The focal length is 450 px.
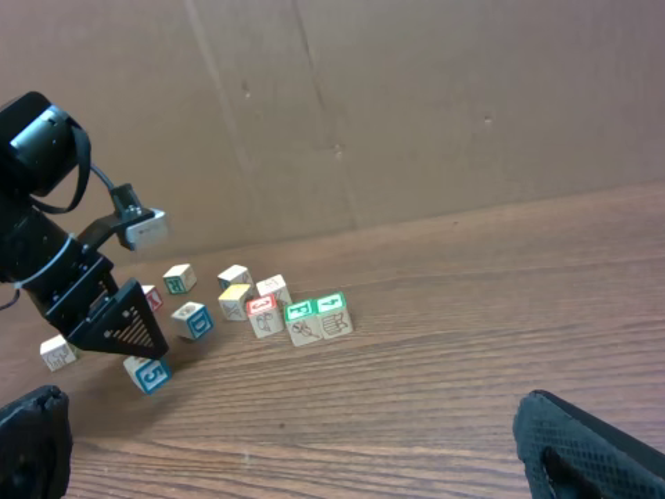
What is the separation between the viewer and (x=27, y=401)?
0.252ft

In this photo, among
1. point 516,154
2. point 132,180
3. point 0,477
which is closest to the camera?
point 0,477

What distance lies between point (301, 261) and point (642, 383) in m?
0.40

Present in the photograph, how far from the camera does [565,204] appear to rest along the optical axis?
0.55 meters

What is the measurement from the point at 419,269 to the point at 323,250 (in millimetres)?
159

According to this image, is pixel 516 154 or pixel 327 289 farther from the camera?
pixel 516 154

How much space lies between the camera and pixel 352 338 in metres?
0.43

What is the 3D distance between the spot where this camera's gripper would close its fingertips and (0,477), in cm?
5.3

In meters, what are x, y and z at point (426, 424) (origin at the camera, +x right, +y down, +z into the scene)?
(0.065, 0.123, 0.319)

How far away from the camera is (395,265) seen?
0.53 meters

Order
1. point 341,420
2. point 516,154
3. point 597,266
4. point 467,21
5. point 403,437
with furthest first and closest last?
point 516,154 → point 467,21 → point 597,266 → point 341,420 → point 403,437

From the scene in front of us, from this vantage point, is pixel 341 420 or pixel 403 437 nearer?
pixel 403 437

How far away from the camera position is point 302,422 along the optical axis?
351 mm

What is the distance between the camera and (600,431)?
3.10 inches

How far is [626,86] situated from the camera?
1.649 ft

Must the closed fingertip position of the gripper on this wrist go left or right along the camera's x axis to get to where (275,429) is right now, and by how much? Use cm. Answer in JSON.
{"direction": "left", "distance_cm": 3.9}

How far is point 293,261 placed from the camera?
617mm

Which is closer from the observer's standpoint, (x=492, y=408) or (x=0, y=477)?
(x=0, y=477)

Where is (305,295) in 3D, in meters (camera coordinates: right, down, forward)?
(-0.032, 0.054, 0.521)

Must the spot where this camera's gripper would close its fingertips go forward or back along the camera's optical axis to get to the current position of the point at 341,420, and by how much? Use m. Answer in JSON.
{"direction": "forward", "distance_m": 0.248}

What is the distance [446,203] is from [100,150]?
54.9cm

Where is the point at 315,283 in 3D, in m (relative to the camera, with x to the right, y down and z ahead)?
(-0.022, 0.041, 0.543)

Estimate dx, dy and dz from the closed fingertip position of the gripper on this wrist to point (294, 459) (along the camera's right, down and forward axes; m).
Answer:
(-0.021, 0.116, 0.226)

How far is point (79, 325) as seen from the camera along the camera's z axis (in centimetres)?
33.5

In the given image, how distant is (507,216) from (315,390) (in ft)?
1.09

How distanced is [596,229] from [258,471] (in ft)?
1.34

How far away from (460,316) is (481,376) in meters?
0.08
